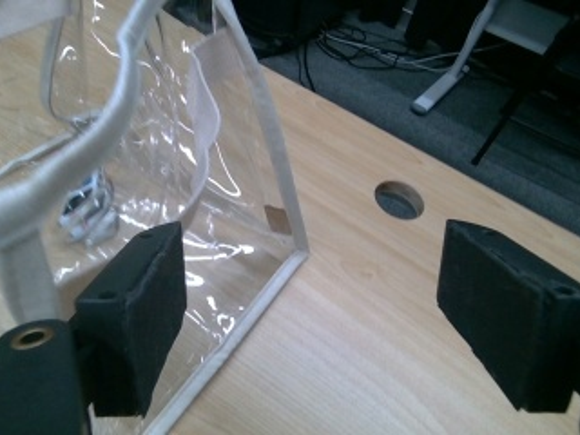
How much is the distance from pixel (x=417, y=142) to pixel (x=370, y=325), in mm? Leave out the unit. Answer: 1295
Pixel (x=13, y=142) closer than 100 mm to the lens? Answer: Nope.
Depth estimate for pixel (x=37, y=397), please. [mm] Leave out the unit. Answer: 49
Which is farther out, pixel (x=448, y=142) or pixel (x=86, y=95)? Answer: pixel (x=448, y=142)
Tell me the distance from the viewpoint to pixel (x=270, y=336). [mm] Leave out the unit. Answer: 277
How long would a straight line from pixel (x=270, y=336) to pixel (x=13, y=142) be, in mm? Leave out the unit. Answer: 287
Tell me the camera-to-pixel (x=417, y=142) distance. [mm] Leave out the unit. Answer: 1470
